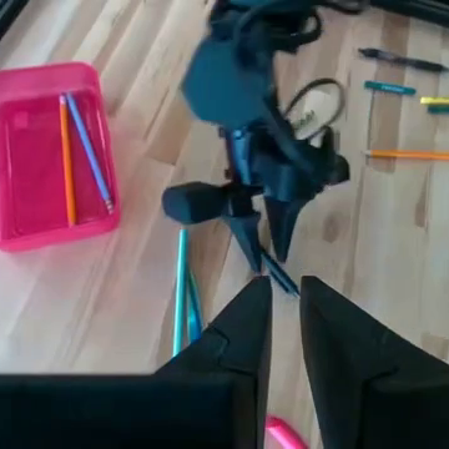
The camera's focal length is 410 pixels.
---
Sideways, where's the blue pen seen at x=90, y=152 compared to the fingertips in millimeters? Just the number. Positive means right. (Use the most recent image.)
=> -203
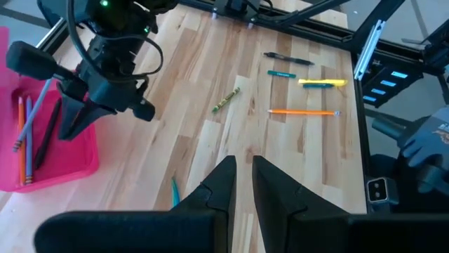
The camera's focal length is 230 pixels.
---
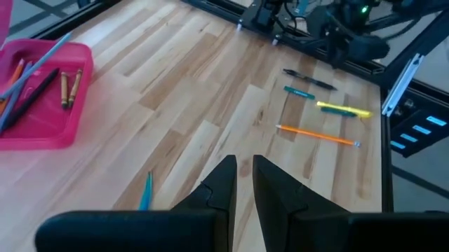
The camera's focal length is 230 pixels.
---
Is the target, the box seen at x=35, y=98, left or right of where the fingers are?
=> left
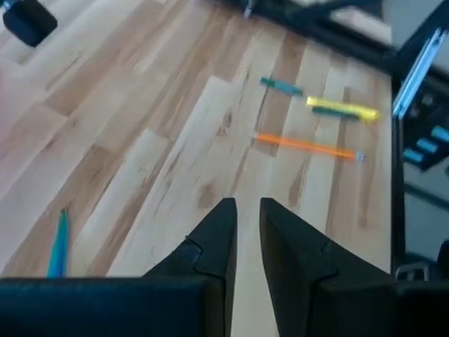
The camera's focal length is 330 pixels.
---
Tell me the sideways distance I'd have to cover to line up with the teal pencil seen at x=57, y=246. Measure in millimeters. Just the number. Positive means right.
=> -175
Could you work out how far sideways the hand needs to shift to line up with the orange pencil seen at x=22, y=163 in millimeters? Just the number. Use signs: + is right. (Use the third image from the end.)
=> -356
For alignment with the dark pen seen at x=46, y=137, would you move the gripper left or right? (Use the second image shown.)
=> left
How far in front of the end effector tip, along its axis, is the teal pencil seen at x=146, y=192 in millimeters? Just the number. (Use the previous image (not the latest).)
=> 189
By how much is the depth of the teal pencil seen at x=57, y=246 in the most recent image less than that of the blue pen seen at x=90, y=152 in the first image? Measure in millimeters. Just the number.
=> 150
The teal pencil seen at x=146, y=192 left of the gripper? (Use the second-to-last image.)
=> Yes.
